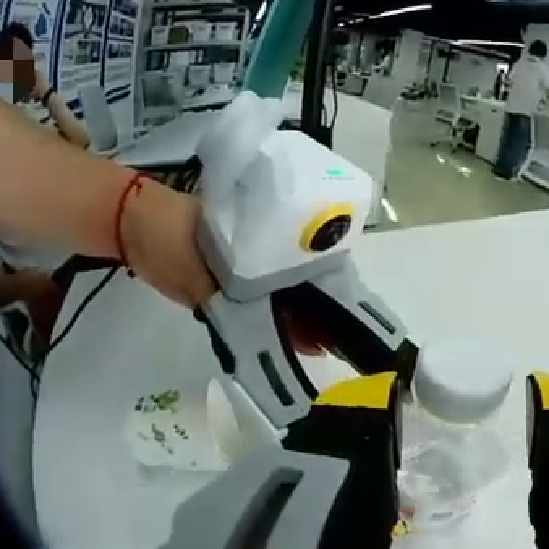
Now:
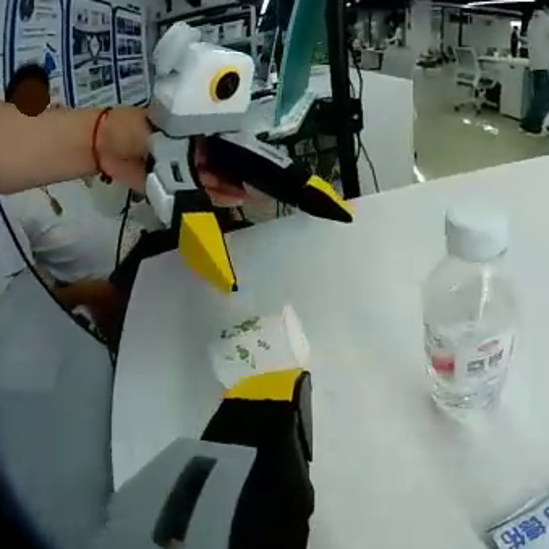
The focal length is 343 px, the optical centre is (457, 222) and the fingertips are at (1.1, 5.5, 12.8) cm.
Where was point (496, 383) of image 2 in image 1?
[463, 516]
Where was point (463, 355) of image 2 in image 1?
[427, 508]
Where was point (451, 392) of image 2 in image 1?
[411, 525]
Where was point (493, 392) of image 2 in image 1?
[459, 523]
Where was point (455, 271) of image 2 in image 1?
[431, 429]
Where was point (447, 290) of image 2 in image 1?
[418, 444]
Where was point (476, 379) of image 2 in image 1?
[441, 522]
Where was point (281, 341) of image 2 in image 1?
[200, 435]
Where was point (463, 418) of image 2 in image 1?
[421, 538]
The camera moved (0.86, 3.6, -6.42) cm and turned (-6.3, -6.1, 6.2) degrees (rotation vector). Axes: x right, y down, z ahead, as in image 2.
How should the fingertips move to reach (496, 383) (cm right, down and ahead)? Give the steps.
Same point in image 1: (463, 516)
Lens distortion: too large to triangulate
Estimated depth ~ 21.6 cm
Right of the camera ~ 2.7 cm
Down from the camera ~ 11.0 cm
Offset = (right, down, depth) - fingertips = (2.7, 11.0, 21.6) - (1.1, 5.5, 12.8) = (1.6, 5.5, 8.8) cm
If I closed now, would that point be between the fingertips? no
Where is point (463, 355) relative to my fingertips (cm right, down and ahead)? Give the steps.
Same point in image 1: (427, 508)
Lens distortion: too large to triangulate
Estimated depth ~ 18.7 cm
Right of the camera ~ 0.4 cm
Down from the camera ~ 7.7 cm
Offset = (right, down, depth) - fingertips = (0.4, 7.7, 18.7) - (1.1, 5.5, 12.8) = (-0.7, 2.2, 5.9) cm
If I closed now, would that point be between the fingertips? no
